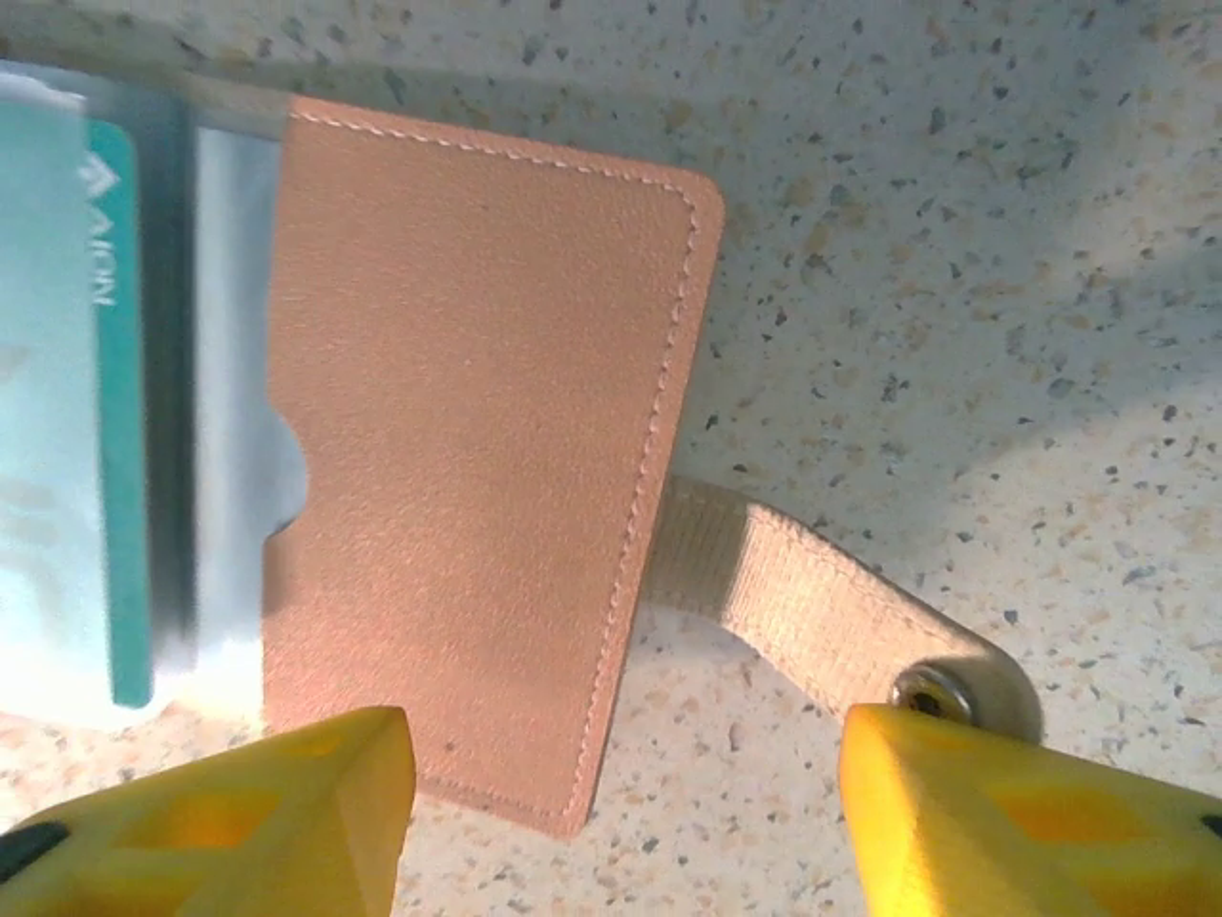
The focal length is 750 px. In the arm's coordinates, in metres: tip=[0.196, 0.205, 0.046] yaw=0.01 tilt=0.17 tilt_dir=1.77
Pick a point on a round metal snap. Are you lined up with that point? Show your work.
Round metal snap: at (936, 692)
Going straight down, the gripper lands at: (627, 664)
Gap right in the image ≈ 0.035 m
Gap up in the image ≈ 0.012 m (as if seen from straight overhead; perspective puts the point's pixel below the landing spot)
Image right, in the arm's axes = (cos(yaw), sin(yaw)) = (cos(0.01), sin(0.01)) = (1.000, 0.010)
Image up, in the arm's axes = (-sin(yaw), cos(yaw)) = (-0.010, 1.000)
Move = gap right · image right + gap up · image up = 0.035 · (1.000, 0.010) + 0.012 · (-0.010, 1.000) = (0.035, 0.012) m
Goal = tip + move = (0.196, 0.205) + (0.035, 0.012) = (0.231, 0.217) m
Distance to move = √(0.035² + 0.012²) = 0.037 m
Lined up (within 0.02 m)? 0.037 ≥ 0.02, so no
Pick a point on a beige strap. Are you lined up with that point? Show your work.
Beige strap: at (802, 593)
Going straight down, the gripper lands at: (627, 664)
Gap right in the image ≈ 0.024 m
Gap up in the image ≈ 0.014 m
Image right, in the arm's axes = (cos(yaw), sin(yaw)) = (cos(0.01), sin(0.01)) = (1.000, 0.010)
Image up, in the arm's axes = (-sin(yaw), cos(yaw)) = (-0.010, 1.000)
Move = gap right · image right + gap up · image up = 0.024 · (1.000, 0.010) + 0.014 · (-0.010, 1.000) = (0.024, 0.014) m
Goal = tip + move = (0.196, 0.205) + (0.024, 0.014) = (0.220, 0.219) m
Distance to move = √(0.024² + 0.014²) = 0.028 m
Lined up (within 0.02 m)? 0.028 ≥ 0.02, so no
